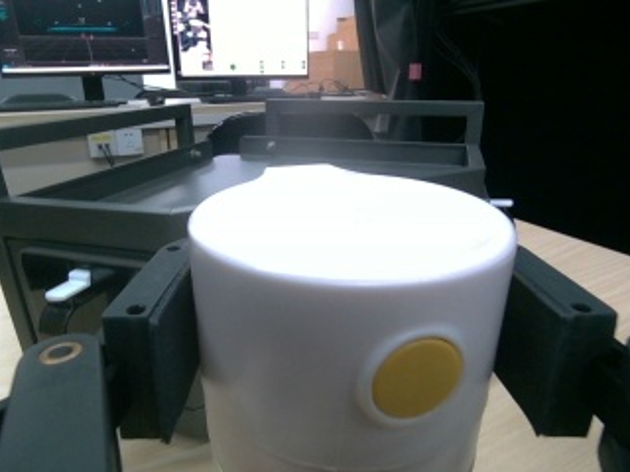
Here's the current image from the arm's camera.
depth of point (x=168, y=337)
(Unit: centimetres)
7.4 cm
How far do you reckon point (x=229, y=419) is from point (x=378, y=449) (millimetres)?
27 mm
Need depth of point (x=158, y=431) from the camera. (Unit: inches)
2.9 in
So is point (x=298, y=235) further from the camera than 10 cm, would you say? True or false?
false
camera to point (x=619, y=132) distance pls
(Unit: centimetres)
122.6 cm
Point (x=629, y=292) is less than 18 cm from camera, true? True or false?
false
